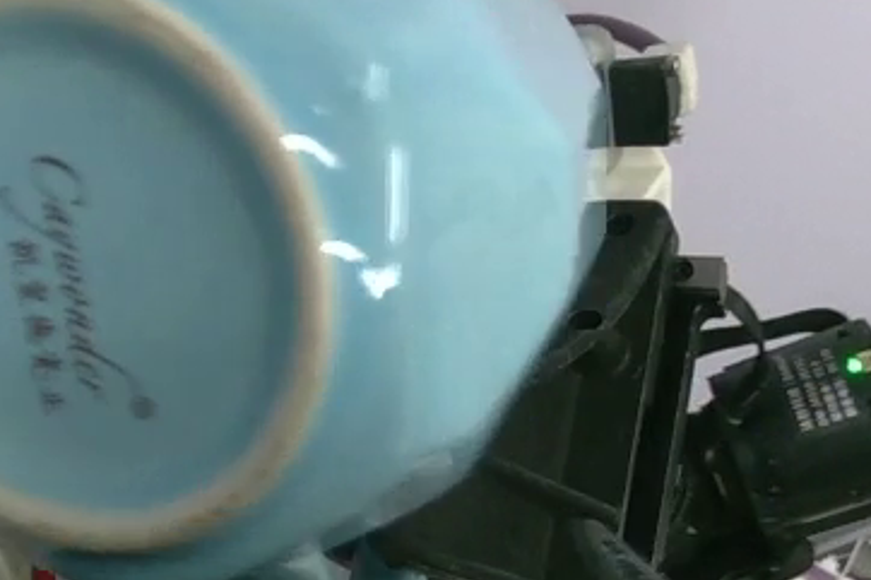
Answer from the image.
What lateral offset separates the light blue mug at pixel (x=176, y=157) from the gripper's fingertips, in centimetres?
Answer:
Should be 2.0cm to the left.
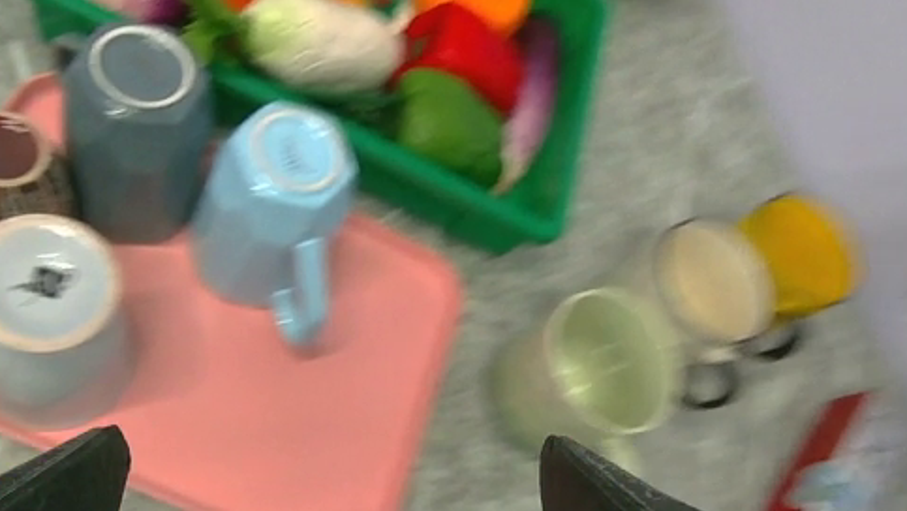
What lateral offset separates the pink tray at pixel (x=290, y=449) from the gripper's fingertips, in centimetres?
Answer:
Should be 3.7cm to the left.
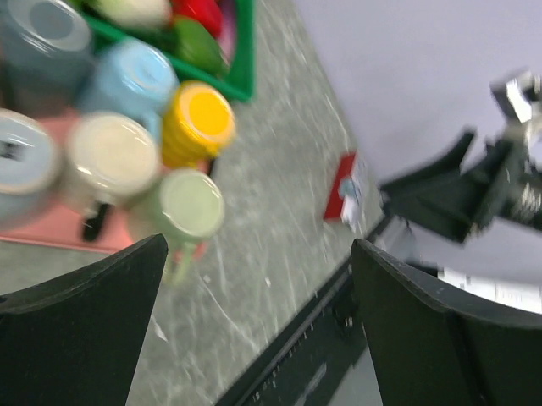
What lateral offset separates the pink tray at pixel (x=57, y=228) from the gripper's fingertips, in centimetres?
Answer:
Should be 21.3cm to the left.
